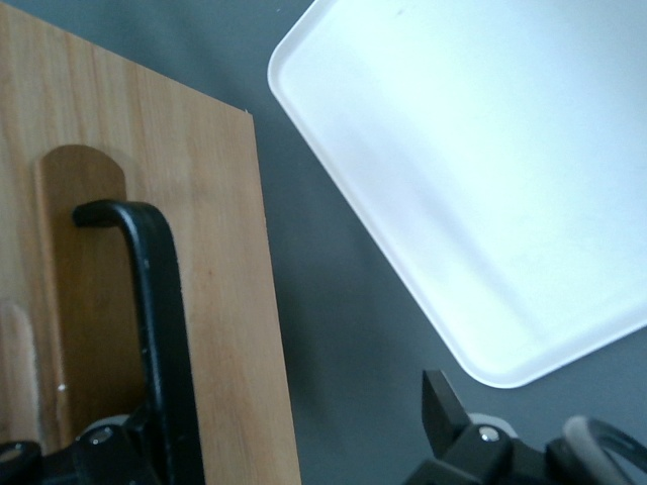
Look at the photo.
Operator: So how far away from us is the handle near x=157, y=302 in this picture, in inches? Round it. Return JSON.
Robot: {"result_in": 5}
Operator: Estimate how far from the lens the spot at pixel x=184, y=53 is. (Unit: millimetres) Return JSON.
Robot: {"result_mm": 470}
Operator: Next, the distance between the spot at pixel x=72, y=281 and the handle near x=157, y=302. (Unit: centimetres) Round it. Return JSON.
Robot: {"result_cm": 4}
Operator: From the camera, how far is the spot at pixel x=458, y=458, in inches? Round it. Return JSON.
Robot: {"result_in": 3}
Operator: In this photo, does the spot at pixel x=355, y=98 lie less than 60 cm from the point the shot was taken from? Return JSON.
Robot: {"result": true}
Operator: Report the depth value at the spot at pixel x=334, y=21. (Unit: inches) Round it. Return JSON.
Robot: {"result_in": 15}
